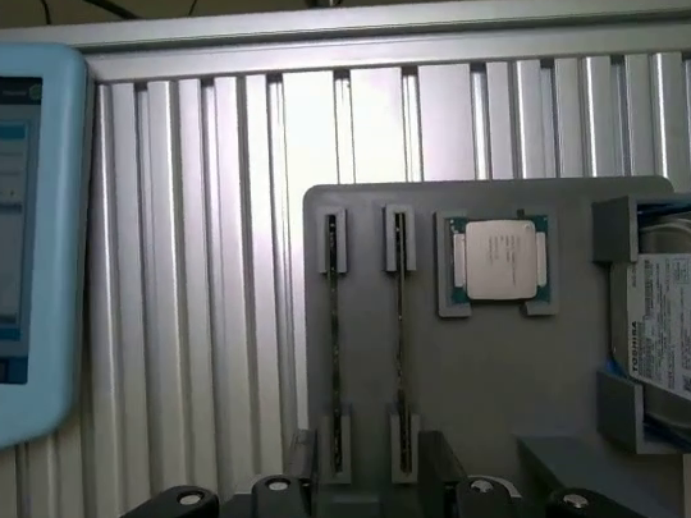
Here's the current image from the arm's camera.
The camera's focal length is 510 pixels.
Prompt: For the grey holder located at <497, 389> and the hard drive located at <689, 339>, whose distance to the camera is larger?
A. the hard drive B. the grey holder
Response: B.

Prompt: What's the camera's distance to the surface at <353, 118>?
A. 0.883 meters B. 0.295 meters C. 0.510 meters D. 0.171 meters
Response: B.

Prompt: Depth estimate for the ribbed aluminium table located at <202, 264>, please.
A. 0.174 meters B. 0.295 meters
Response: B.

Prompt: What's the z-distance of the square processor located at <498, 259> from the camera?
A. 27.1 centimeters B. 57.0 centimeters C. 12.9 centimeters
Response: A.

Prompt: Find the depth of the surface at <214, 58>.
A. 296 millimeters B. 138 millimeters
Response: A.

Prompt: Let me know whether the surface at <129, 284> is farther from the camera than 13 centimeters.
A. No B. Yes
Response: B.

